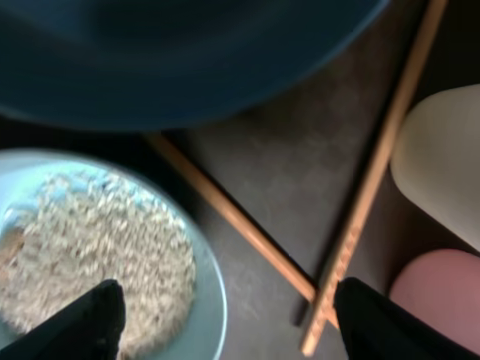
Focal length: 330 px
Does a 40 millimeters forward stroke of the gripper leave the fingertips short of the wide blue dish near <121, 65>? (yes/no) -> Yes
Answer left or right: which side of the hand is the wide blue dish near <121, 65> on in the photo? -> Left
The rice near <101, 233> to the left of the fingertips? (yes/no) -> Yes
